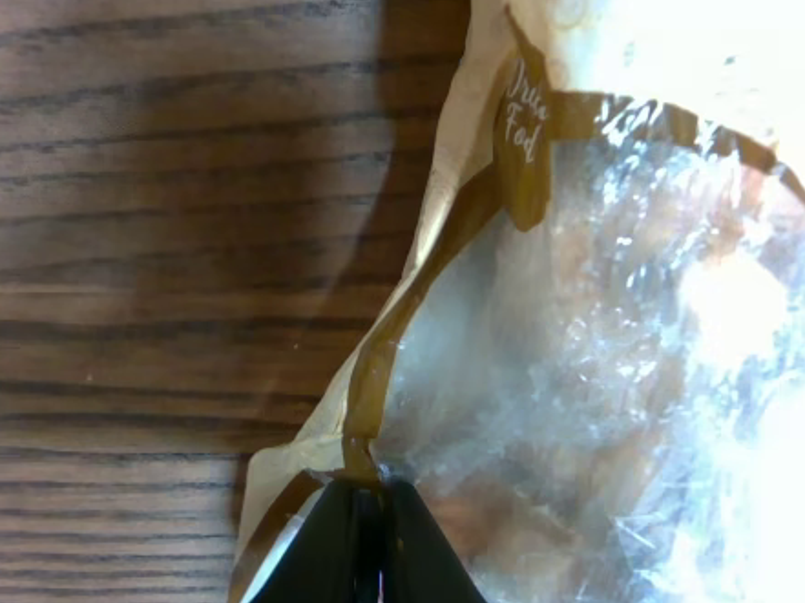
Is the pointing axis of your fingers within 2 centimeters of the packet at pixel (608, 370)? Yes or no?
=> No.
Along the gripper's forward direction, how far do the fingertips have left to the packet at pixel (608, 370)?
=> 1.1 centimeters.
